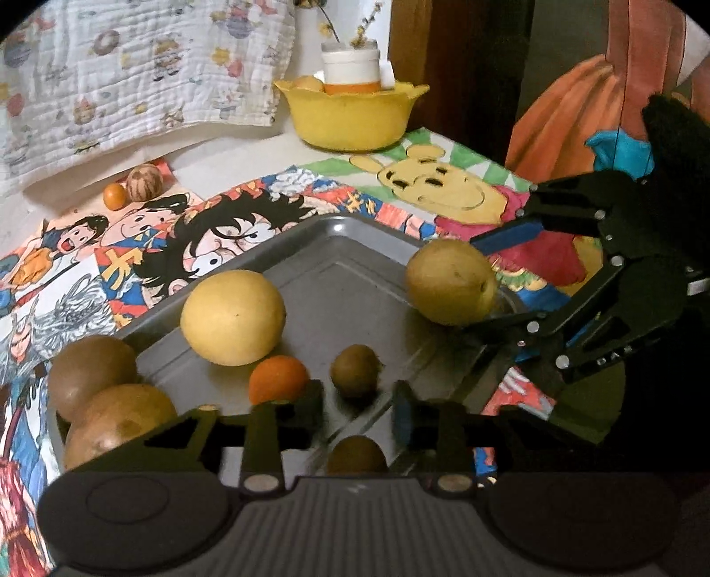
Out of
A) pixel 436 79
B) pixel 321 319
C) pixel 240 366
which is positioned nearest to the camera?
pixel 240 366

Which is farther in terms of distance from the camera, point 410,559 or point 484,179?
point 484,179

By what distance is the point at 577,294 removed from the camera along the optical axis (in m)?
0.15

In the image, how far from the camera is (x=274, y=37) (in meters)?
0.34

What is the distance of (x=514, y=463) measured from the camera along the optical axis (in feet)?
0.21

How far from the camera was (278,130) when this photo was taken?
1.579 ft

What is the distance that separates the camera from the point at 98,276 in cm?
23.5

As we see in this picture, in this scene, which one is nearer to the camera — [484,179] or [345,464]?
[345,464]

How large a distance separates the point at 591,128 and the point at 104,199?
80.2cm

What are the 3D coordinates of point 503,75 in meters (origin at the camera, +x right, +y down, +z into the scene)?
(0.298, -0.478, 0.501)

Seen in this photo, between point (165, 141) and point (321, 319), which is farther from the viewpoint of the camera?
point (165, 141)

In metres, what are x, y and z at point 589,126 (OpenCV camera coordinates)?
(0.439, -0.343, 0.436)

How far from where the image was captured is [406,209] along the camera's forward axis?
32.4cm

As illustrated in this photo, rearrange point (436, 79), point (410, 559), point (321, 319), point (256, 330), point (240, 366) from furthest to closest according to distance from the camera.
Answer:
point (436, 79), point (321, 319), point (240, 366), point (256, 330), point (410, 559)

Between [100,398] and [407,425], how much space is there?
139mm

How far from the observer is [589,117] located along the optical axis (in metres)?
0.42

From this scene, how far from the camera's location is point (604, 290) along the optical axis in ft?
0.45

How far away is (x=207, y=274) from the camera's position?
228 mm

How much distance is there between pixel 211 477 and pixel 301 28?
0.58 metres

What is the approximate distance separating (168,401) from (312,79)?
454 mm

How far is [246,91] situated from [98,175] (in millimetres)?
237

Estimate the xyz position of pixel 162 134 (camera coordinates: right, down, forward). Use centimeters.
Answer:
(-26.2, -23.1, 33.6)

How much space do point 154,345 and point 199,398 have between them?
59 mm
